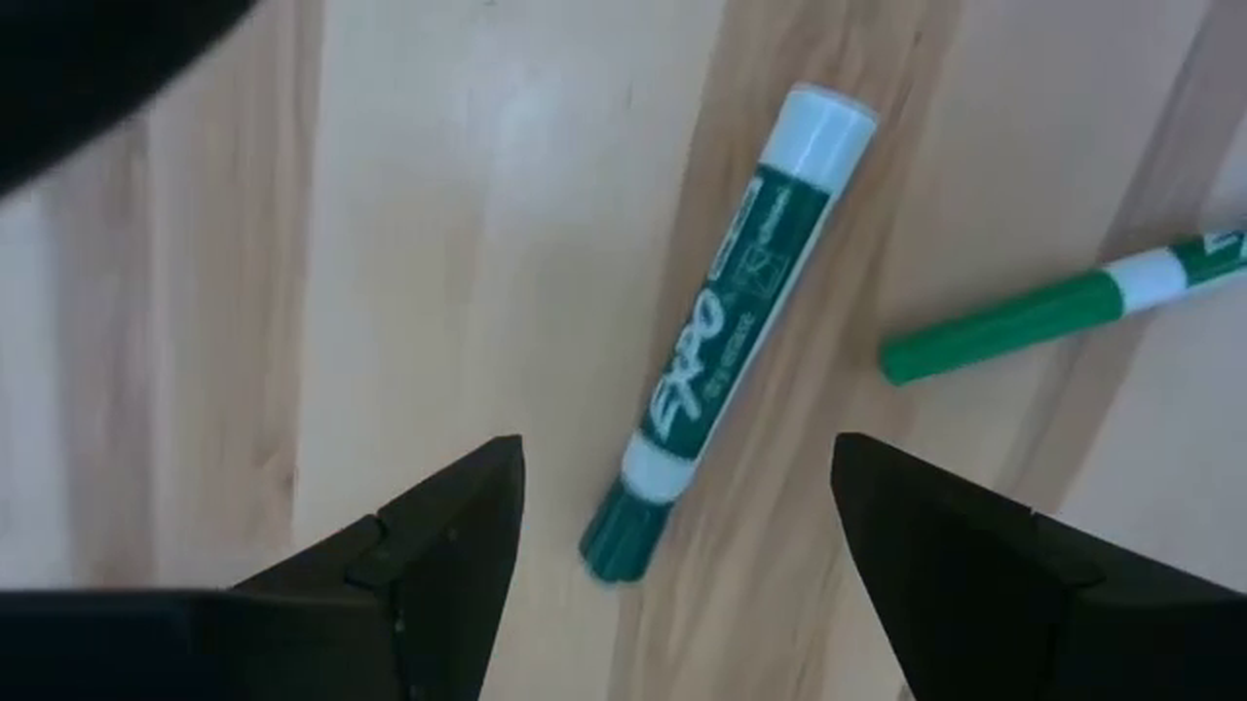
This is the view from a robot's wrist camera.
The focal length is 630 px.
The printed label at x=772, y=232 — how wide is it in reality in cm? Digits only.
1.5
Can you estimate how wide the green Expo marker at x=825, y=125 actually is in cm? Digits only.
1.6
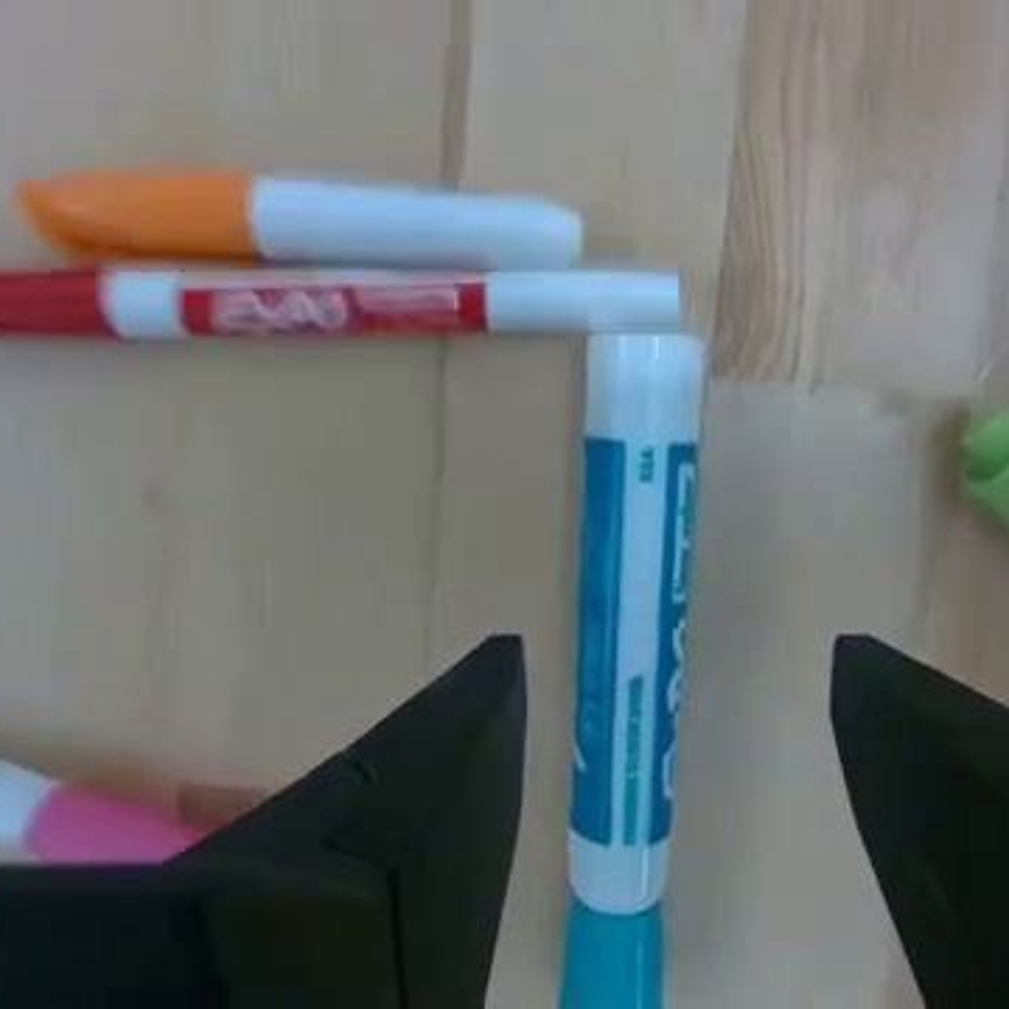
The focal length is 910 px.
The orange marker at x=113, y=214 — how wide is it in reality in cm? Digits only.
1.2
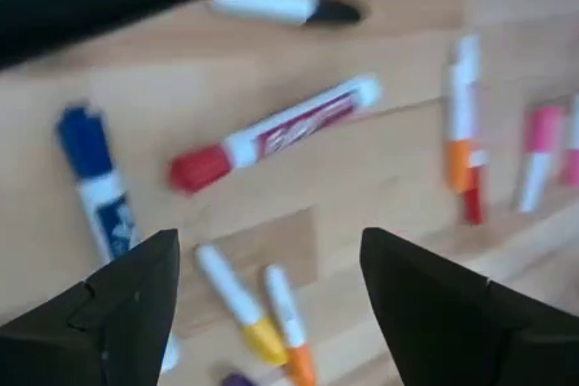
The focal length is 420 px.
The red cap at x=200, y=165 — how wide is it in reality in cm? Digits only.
1.6
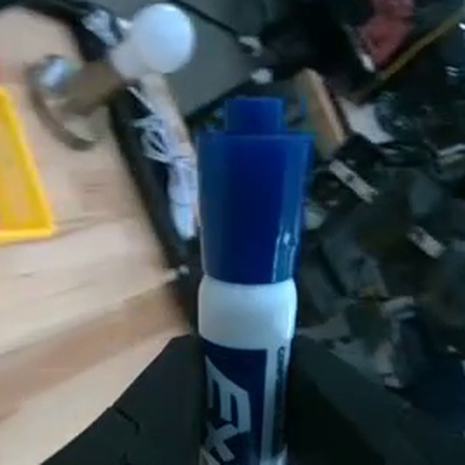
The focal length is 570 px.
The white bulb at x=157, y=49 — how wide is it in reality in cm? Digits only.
5.6
